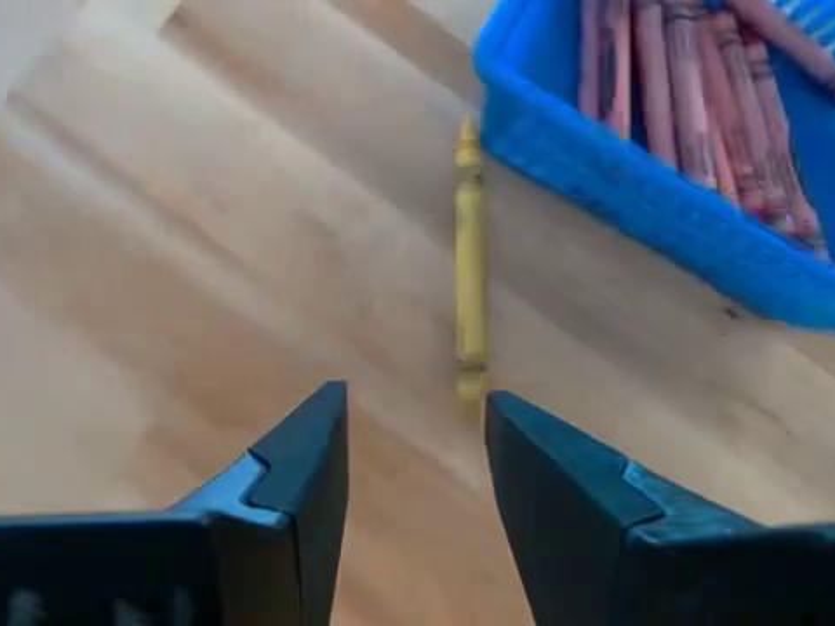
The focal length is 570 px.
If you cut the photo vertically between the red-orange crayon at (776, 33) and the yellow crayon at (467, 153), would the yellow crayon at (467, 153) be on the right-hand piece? No
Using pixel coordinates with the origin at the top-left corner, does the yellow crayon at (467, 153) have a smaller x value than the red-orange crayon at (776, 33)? Yes
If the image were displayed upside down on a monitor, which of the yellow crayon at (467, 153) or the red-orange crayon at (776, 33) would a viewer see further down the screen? The red-orange crayon
